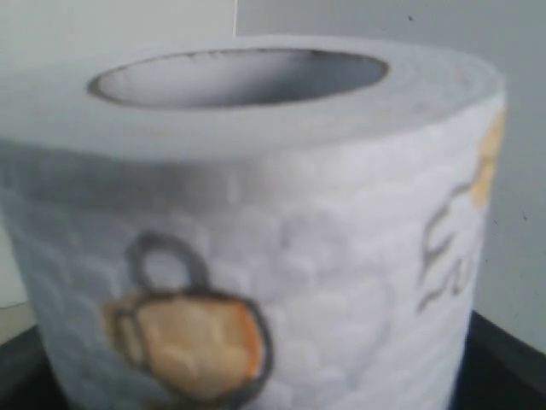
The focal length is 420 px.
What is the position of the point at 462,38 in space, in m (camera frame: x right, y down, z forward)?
(0.226, -0.175, 0.502)

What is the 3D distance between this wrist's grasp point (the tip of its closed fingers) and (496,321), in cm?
51.3

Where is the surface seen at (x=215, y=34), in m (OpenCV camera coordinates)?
(-0.102, -0.276, 0.765)

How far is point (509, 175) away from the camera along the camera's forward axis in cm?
48.7

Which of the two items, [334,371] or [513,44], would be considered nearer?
[334,371]

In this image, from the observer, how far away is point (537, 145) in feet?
1.503

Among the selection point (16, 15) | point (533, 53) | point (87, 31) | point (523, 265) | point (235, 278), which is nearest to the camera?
point (235, 278)

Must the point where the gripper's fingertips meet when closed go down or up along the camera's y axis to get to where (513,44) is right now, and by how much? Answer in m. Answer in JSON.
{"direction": "up", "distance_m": 0.186}

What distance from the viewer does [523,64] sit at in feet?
1.495

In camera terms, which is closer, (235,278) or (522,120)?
(235,278)

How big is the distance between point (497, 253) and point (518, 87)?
195mm

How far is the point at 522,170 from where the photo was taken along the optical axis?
47.5 cm

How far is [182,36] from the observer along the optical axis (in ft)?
2.359

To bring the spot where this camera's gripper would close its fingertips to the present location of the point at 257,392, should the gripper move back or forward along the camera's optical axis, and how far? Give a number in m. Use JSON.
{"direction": "back", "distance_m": 0.063}

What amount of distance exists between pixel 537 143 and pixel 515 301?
19.0cm

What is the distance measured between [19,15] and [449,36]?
53.9 centimetres

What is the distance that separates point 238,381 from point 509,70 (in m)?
0.514

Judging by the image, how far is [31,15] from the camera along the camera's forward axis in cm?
55.1

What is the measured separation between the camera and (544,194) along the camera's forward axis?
0.461 metres

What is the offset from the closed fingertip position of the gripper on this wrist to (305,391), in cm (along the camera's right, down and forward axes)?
(0.5, -0.4, -6.2)

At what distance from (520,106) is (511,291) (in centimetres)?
21.8

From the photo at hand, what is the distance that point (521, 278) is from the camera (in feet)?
1.627

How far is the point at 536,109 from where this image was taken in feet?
1.488

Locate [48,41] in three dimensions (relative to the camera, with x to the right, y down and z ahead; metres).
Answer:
(-0.302, -0.197, 0.574)

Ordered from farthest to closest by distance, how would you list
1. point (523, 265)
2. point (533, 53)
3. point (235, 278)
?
point (523, 265) → point (533, 53) → point (235, 278)

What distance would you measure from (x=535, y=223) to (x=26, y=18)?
66.7 centimetres
